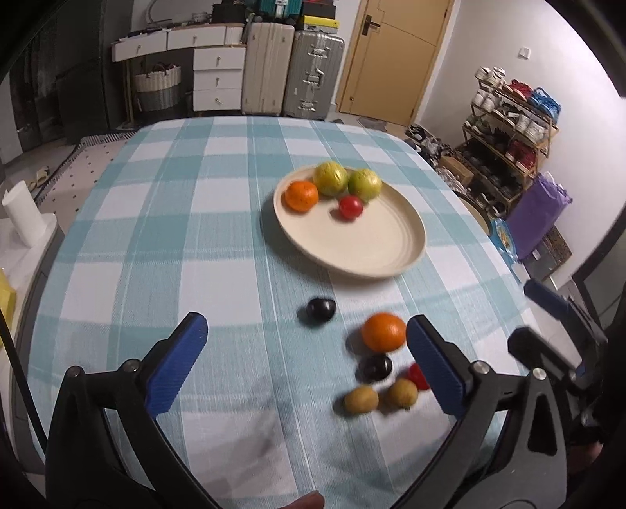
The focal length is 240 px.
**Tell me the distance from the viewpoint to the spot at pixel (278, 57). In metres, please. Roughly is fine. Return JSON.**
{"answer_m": 1.22}

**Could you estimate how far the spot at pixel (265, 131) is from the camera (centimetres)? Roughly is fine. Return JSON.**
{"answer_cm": 46}

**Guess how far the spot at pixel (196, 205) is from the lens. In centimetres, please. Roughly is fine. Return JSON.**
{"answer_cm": 28}

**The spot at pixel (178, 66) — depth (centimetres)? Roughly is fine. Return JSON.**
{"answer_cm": 116}

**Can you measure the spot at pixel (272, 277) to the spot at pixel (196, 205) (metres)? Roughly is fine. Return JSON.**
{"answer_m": 0.14}

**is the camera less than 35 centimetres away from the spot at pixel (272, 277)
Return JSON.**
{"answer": true}

